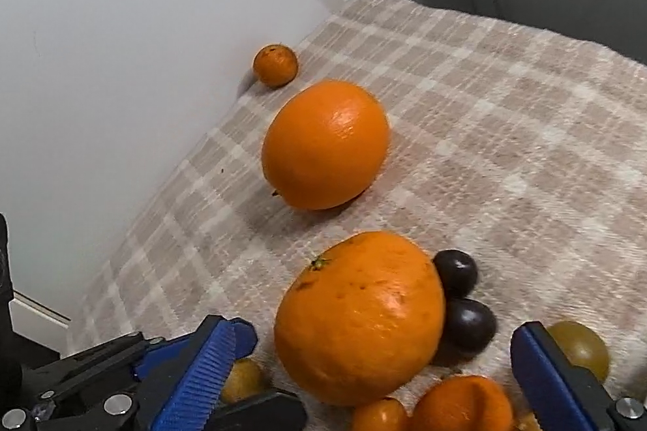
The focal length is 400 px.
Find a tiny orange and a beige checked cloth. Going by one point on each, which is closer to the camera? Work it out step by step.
Tiny orange: pixel (275, 64), depth ≈ 31.5 cm
Beige checked cloth: pixel (595, 143), depth ≈ 18.9 cm
Comparison: 18.9 < 31.5
Closer to the camera: beige checked cloth
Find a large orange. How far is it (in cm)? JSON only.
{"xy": [359, 319], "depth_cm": 12.8}
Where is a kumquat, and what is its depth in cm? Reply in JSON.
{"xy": [379, 427], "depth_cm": 14.1}
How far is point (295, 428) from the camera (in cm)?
10.8
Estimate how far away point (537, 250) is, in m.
0.175
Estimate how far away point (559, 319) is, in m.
0.154
